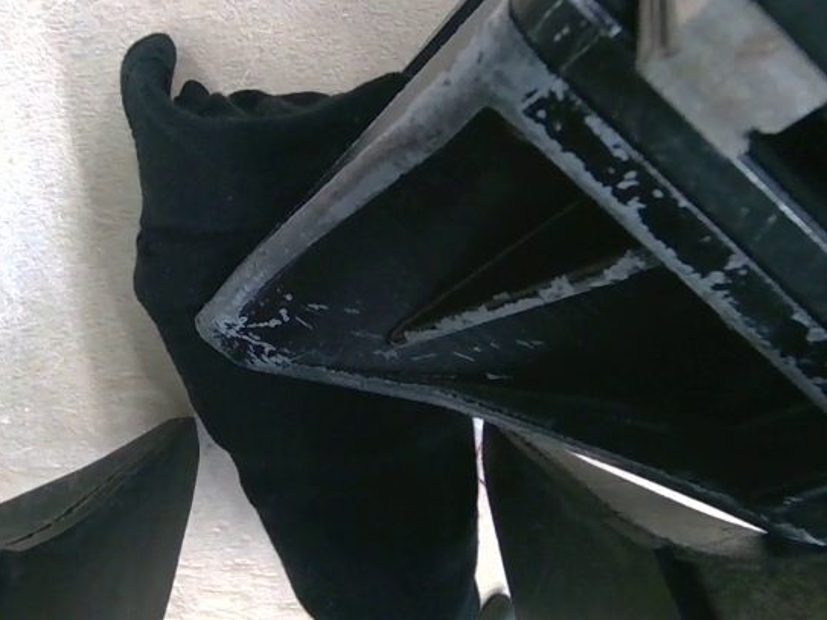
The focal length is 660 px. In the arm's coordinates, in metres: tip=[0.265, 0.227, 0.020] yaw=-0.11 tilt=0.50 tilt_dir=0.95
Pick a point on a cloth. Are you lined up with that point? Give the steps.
Cloth: at (352, 459)
Where the gripper would land: (333, 425)
Offset right in the image ≈ -0.004 m
Offset up in the image ≈ 0.008 m (measured in the arm's xy plane; from this camera angle, the point appears below the landing spot)
Image right, in the arm's axes = (cos(yaw), sin(yaw)) = (cos(-0.11), sin(-0.11)) = (0.994, -0.110)
Image up, in the arm's axes = (-sin(yaw), cos(yaw)) = (0.110, 0.994)
Move = offset right × image right + offset up × image up = -0.004 × (0.994, -0.110) + 0.008 × (0.110, 0.994) = (-0.003, 0.008) m
Target = tip + move = (0.265, 0.227) + (-0.003, 0.008) = (0.262, 0.235) m
Distance to move = √((-0.003)² + 0.008²) = 0.009 m
Lined up (within 0.02 m)? 0.009 < 0.02, so yes
